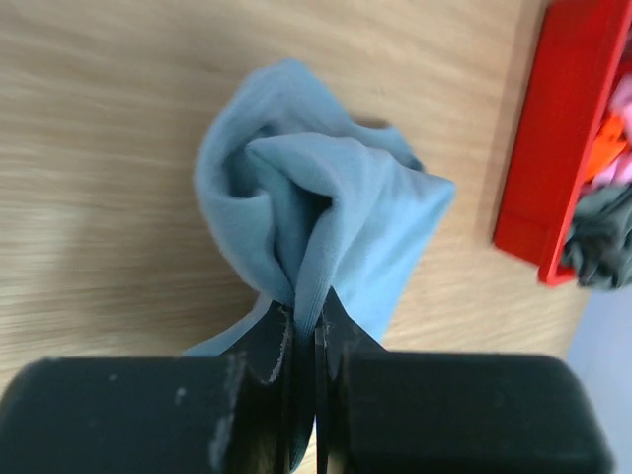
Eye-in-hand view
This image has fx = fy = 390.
Query: For point (281, 351) and point (238, 84), which is farther from the camera?
Result: Point (238, 84).
Query: What is the distance between point (238, 84) and point (20, 333), measured point to point?
Result: 18.9 centimetres.
Query: Point (489, 292) and point (267, 265): distance?
Result: 43.0 centimetres.
Query: How far from the camera would you say point (489, 292) is?
Result: 48.7 centimetres.
Query: Can you measure point (513, 181) to point (281, 351)?
Result: 40.9 centimetres.
Query: Would you say point (267, 265) or point (477, 451) is farther from the camera?
Result: Point (267, 265).
Query: How far is point (20, 333) from me, looking through this camera?
Result: 21.2 centimetres.
Query: Camera-to-point (513, 181) range?
Result: 41.6 centimetres.
